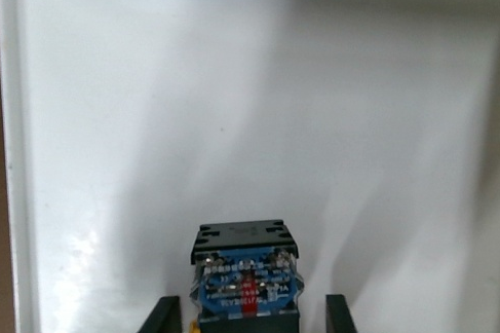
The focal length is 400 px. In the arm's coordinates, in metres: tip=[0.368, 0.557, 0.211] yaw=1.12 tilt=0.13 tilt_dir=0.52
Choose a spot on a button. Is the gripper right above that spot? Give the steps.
Button: pixel (252, 325)
Where the gripper would land: (252, 312)
Offset right in the image ≈ -0.001 m
Offset up in the image ≈ 0.018 m (measured parallel to the ground, though from here the point appears below the landing spot)
Image right, in the arm's axes = (cos(yaw), sin(yaw)) = (cos(1.12), sin(1.12)) = (0.436, 0.900)
Image up, in the arm's axes = (-sin(yaw), cos(yaw)) = (-0.900, 0.436)
Move = offset right * image right + offset up * image up = -0.001 * (0.436, 0.900) + 0.018 * (-0.900, 0.436) = (-0.017, 0.007) m
New position = tip + move = (0.368, 0.557) + (-0.017, 0.007) = (0.351, 0.564) m
Distance to move = sqrt((-0.017)^2 + 0.007^2) = 0.018 m
Lined up (within 0.02 m)? 0.018 < 0.02, so yes
